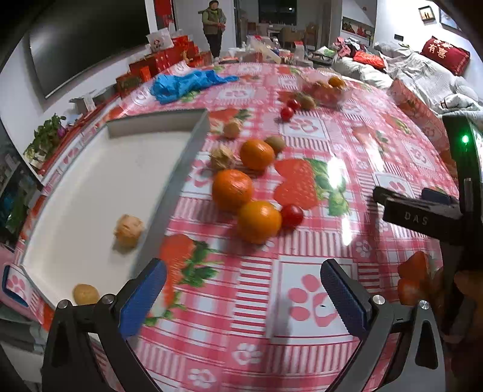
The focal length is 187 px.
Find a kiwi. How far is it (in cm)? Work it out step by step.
Location: (275, 143)
Opposite edges: (270, 135), (282, 151)
Size in the image = sqrt((282 - 270)^2 + (151 - 135)^2) = 20 px
True size ≈ 2.3 cm
Depth = focal length * true size / size in the image = 187 * 2.3 / 20 = 21.5 cm
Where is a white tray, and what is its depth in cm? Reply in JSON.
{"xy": [90, 187], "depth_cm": 20.2}
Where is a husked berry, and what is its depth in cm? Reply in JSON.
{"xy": [128, 230], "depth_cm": 13.7}
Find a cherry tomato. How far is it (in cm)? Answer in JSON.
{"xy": [292, 215], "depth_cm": 15.2}
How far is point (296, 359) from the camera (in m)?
0.098
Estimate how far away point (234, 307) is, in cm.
12.6
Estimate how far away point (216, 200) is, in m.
0.158
